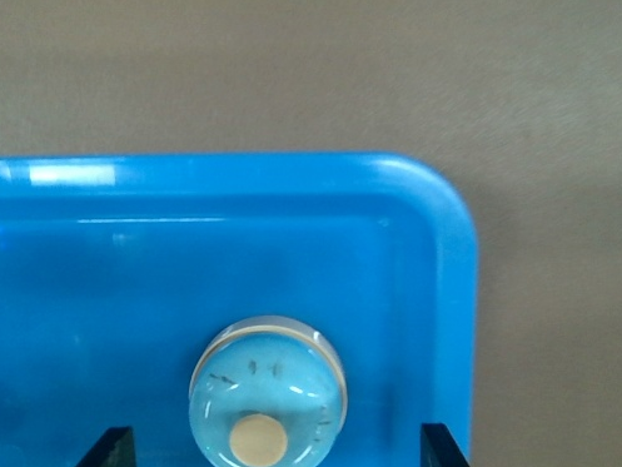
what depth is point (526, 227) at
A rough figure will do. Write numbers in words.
twenty centimetres
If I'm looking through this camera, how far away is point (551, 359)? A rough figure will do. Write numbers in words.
twenty-one centimetres
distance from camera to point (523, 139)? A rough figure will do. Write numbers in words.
twenty centimetres
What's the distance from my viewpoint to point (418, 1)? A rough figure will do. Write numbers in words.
nineteen centimetres
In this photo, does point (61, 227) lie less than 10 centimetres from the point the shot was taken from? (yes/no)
no
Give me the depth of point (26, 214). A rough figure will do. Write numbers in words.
nineteen centimetres
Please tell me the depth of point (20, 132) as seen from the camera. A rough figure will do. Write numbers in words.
twenty centimetres
